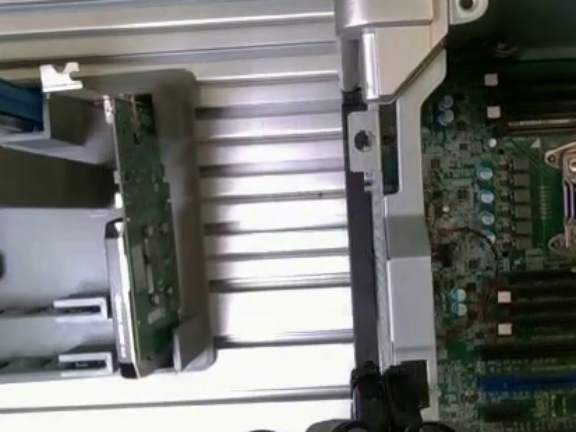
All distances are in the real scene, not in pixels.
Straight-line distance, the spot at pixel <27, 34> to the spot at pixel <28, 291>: 7 in.
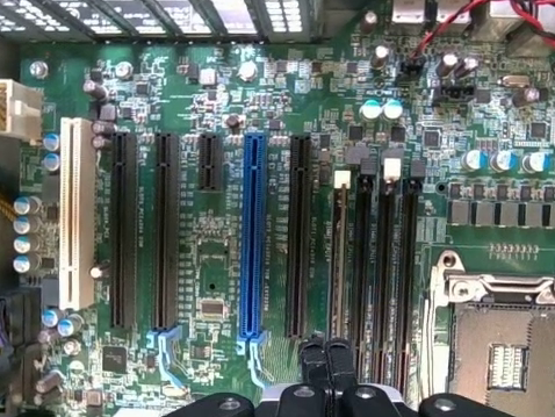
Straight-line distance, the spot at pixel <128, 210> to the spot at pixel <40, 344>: 3 in.
